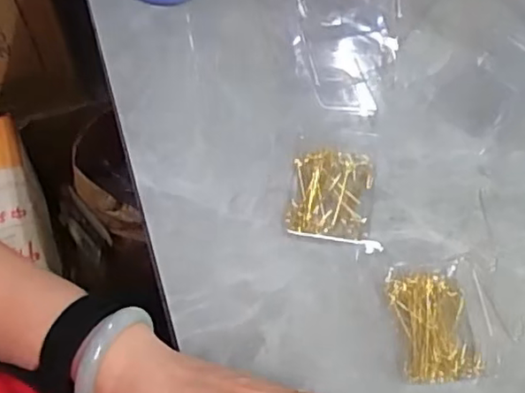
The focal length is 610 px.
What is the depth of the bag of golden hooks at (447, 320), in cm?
38.7
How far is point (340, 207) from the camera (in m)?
0.411
